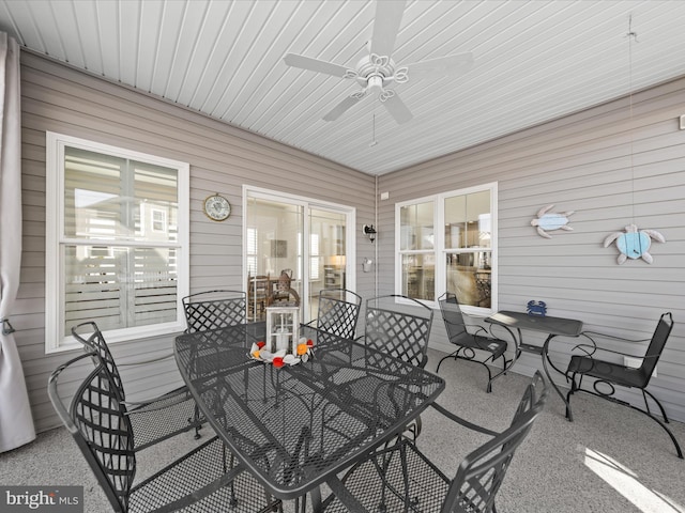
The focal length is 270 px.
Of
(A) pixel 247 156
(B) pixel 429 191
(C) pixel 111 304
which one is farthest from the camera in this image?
(B) pixel 429 191

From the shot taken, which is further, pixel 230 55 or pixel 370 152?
pixel 370 152

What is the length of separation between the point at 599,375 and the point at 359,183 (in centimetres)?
405

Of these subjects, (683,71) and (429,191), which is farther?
(429,191)

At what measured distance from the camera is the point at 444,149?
3.98 meters

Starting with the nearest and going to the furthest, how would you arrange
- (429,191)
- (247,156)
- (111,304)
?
(111,304) → (247,156) → (429,191)

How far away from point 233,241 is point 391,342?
7.64 feet

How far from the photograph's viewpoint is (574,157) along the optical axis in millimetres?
3094

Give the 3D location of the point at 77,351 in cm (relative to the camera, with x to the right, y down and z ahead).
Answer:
(-240, 86, 242)

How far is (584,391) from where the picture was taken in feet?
9.06

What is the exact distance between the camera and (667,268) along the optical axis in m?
2.56

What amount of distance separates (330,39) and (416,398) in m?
2.50

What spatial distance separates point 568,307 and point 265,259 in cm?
380

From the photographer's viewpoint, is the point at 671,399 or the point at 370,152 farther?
the point at 370,152

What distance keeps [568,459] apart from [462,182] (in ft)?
10.9

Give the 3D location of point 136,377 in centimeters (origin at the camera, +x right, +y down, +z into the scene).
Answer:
(-207, 122, 269)

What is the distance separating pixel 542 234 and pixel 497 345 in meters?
1.46

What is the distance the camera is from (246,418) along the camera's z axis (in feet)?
4.02

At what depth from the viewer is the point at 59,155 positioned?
232 centimetres

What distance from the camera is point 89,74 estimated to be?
2445 millimetres

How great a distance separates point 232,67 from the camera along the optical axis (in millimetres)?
2346

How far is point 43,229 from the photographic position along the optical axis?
225 cm

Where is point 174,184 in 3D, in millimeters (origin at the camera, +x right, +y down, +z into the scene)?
(-1861, -803, 2969)
